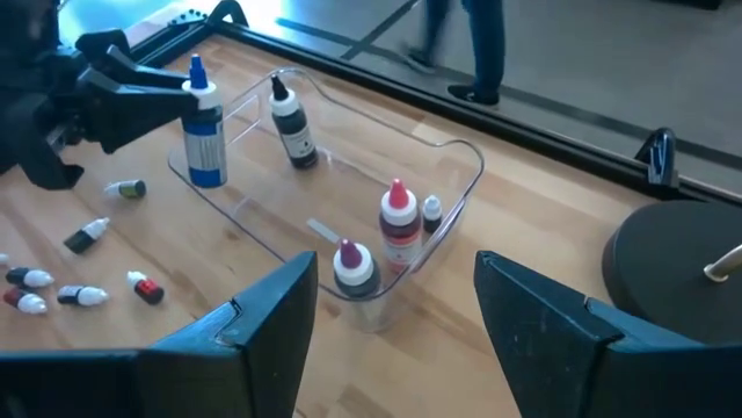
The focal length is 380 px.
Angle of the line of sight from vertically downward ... 36°
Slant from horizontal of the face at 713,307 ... 1°
